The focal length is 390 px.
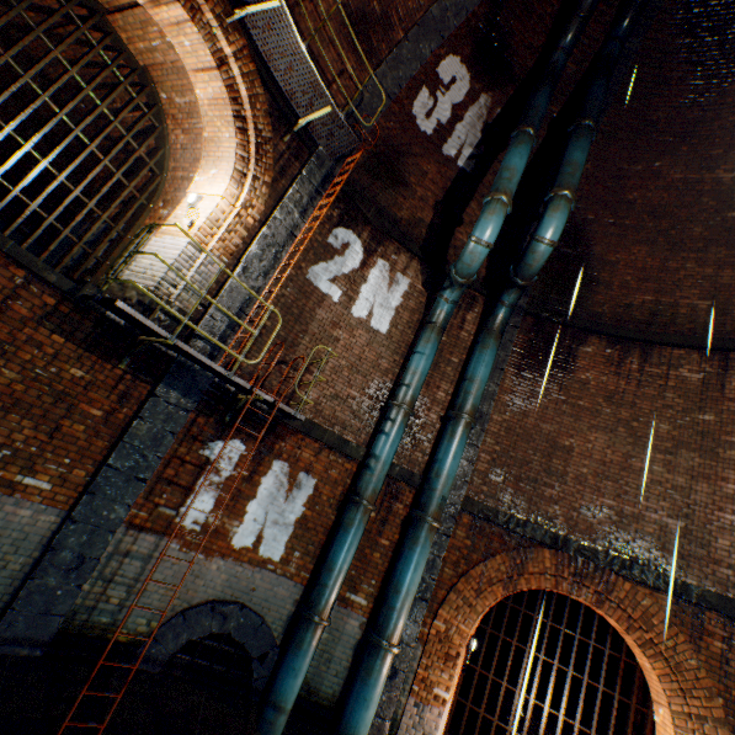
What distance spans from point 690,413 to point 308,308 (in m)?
8.03

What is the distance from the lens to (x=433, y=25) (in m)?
8.74

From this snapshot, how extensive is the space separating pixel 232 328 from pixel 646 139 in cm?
1096

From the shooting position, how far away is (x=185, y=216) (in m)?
6.92

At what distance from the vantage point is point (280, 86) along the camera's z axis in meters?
7.29

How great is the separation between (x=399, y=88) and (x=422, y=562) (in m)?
10.1

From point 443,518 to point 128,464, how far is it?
18.4 ft

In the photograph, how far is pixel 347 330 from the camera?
27.9 ft

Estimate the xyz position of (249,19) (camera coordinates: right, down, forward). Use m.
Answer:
(-1.91, -5.65, 6.37)

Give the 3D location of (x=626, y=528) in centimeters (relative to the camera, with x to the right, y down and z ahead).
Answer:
(489, 304, 737)

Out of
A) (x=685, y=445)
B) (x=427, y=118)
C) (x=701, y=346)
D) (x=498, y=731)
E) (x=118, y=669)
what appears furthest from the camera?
(x=498, y=731)

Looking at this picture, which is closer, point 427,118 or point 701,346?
point 701,346

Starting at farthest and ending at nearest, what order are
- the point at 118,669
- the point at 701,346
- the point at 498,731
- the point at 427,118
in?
the point at 498,731
the point at 427,118
the point at 701,346
the point at 118,669

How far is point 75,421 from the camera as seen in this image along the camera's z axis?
18.3ft

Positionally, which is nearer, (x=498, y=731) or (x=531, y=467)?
(x=531, y=467)

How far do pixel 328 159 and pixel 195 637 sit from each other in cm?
901

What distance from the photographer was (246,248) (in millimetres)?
7251

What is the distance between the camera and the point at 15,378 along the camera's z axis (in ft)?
16.5

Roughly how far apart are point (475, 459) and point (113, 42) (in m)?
10.8

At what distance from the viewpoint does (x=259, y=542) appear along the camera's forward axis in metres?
7.14

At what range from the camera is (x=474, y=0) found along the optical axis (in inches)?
345

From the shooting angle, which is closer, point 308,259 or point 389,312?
point 308,259

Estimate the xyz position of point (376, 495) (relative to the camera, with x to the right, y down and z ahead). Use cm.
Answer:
(17, 242, 747)
